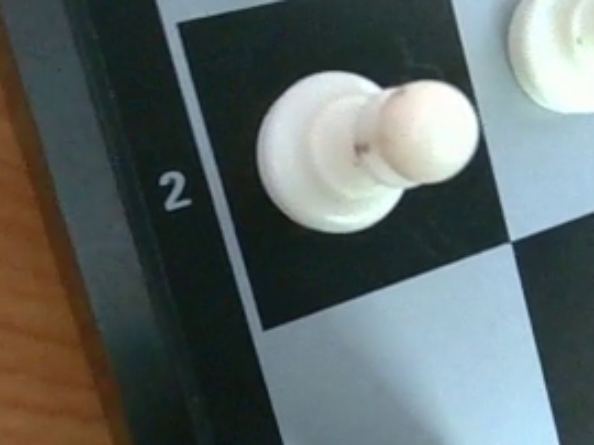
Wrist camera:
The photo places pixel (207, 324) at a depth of 95 millimeters.
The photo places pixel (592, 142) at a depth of 115 millimeters.
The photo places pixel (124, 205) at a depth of 91 millimeters.
